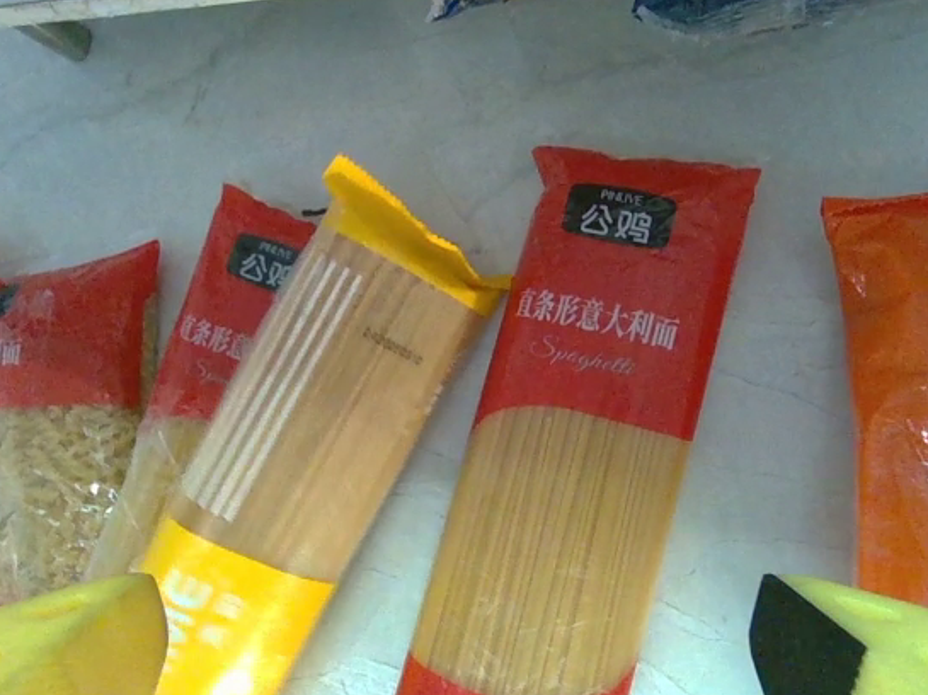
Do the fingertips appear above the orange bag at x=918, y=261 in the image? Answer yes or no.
No
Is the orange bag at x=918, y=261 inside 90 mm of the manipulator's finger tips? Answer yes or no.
No
